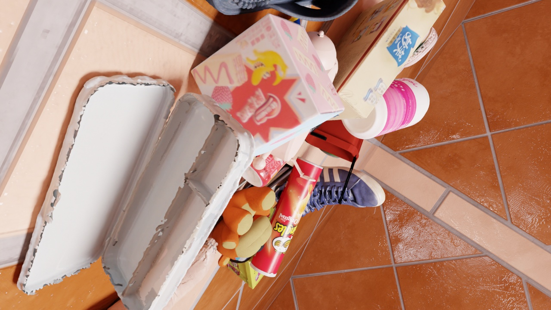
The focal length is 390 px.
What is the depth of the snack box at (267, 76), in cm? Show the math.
Edges: (239, 34), (295, 137)
Physical span parallel to the image plane ~ 10.8 cm
Apparent span = sqrt((295 - 239)**2 + (137 - 34)**2) = 117 px
Depth = focal length * physical span / apparent span = 390 * 10.8 / 117 = 36.0 cm
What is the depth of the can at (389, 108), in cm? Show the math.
Edges: (356, 137), (423, 85)
Physical span parallel to the image plane ~ 14.5 cm
Apparent span = sqrt((423 - 356)**2 + (137 - 85)**2) = 85 px
Depth = focal length * physical span / apparent span = 390 * 14.5 / 85 = 66.5 cm
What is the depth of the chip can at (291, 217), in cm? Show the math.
Edges: (310, 162), (261, 273)
Physical span parallel to the image plane ~ 21.9 cm
Apparent span = sqrt((310 - 261)**2 + (273 - 162)**2) = 121 px
Depth = focal length * physical span / apparent span = 390 * 21.9 / 121 = 70.6 cm
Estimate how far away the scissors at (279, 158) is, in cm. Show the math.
Edges: (238, 189), (314, 128)
Physical span parallel to the image plane ~ 16.4 cm
Apparent span = sqrt((314 - 238)**2 + (189 - 128)**2) = 97 px
Depth = focal length * physical span / apparent span = 390 * 16.4 / 97 = 65.9 cm
